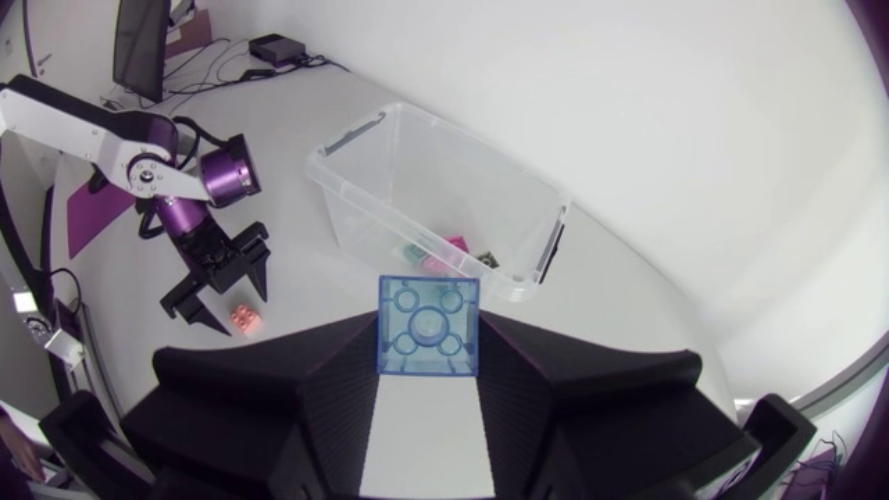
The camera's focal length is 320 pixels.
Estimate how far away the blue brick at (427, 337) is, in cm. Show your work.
Real span ≈ 3.2 cm
Edges: (426, 376), (429, 277)
Span in pixels = √((429 − 426)² + (376 − 277)²) = 99 px
Distance = focal length × real span / span in pixels = 320 × 3.2 / 99 = 10.3 cm
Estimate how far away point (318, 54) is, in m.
0.867
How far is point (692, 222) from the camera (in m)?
0.474
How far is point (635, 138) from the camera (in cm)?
48.0
